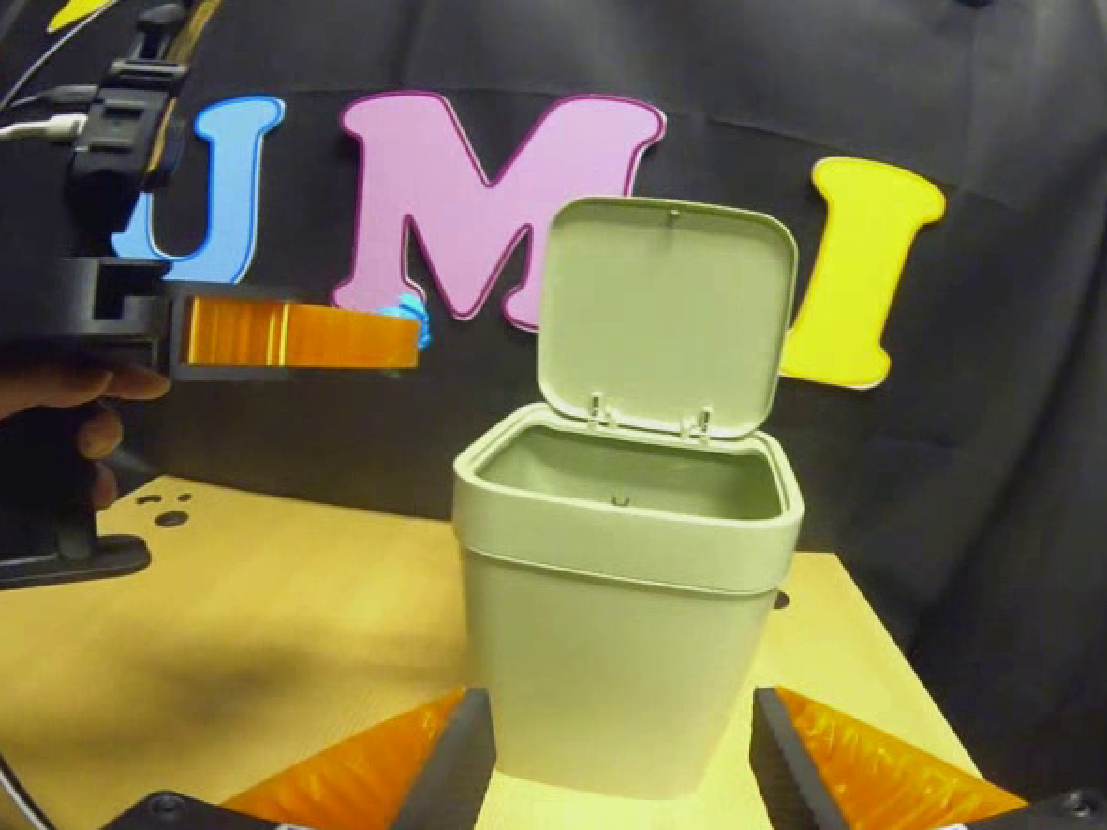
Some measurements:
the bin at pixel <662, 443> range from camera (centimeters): 48.3
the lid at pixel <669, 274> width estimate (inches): 7.6
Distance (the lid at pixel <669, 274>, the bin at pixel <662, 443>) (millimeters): 152
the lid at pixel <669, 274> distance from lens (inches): 17.2
